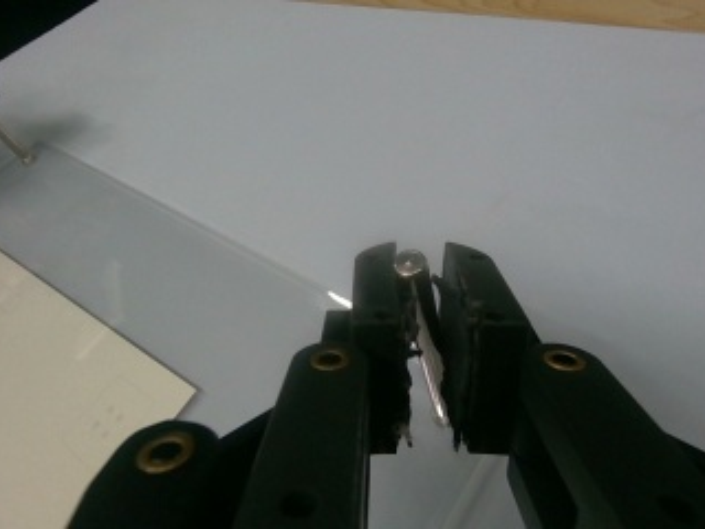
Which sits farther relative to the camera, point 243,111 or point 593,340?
point 243,111

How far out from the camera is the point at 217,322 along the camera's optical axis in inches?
7.08

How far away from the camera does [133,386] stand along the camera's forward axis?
0.172 m

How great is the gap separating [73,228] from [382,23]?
0.700 feet

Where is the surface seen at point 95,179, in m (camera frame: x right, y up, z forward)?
(-0.143, 0.047, 0.272)

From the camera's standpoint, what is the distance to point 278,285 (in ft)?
0.602

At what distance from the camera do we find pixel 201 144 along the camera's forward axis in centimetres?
26.5

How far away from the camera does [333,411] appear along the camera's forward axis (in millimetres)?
62

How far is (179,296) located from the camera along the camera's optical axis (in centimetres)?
19.4

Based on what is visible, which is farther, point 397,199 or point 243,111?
point 243,111

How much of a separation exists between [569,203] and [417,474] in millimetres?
107

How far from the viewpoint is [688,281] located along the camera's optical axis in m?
0.138

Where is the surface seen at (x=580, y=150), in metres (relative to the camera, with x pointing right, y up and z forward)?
(0.089, 0.044, 0.182)

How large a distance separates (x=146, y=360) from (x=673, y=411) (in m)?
0.168

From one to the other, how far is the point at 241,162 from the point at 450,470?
178 millimetres

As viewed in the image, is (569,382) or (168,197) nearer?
(569,382)

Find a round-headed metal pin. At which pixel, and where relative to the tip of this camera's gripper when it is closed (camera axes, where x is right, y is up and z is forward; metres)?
(410, 263), offset (-0.002, 0.007, -0.017)

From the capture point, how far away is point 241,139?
257 mm
